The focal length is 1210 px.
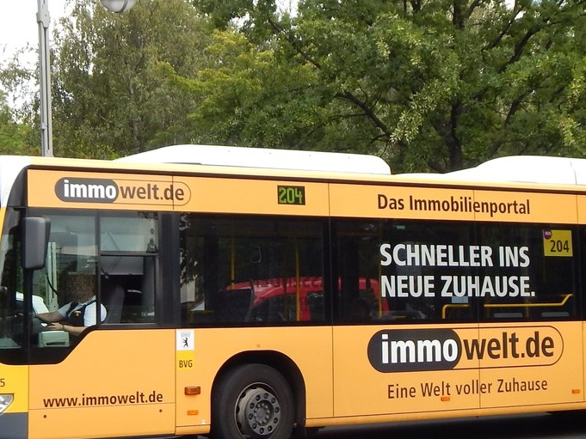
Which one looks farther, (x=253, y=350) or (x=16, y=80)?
(x=16, y=80)

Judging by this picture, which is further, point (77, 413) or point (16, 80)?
point (16, 80)

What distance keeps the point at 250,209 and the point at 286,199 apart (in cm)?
45

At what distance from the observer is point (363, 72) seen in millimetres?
25344

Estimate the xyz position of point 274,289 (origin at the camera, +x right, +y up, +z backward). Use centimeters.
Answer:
(-18, -71, -1225)

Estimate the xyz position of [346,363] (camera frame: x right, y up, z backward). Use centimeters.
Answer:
(55, -149, -1255)

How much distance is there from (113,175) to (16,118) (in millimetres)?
42628

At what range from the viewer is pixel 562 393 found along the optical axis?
1386cm

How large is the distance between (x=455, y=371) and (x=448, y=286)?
0.93 meters

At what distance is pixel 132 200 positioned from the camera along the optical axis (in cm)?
1158

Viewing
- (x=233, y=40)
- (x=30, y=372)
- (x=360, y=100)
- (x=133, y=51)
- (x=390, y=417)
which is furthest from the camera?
(x=133, y=51)

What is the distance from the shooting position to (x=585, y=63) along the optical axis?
24990 millimetres

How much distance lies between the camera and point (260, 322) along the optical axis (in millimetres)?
12101

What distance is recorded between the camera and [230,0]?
2646 cm

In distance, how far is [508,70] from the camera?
82.7 feet

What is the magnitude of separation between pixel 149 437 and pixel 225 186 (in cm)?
257

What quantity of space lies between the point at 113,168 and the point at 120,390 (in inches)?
81.6

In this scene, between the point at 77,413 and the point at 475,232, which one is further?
the point at 475,232

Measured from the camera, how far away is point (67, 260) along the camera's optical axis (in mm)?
11125

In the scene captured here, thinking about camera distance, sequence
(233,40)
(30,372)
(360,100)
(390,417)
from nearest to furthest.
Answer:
(30,372) < (390,417) < (360,100) < (233,40)

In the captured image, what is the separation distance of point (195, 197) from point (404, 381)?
3.02 metres

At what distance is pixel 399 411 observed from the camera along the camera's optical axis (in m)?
12.8

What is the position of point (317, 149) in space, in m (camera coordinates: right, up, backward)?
(0.54, 1.58, -27.20)
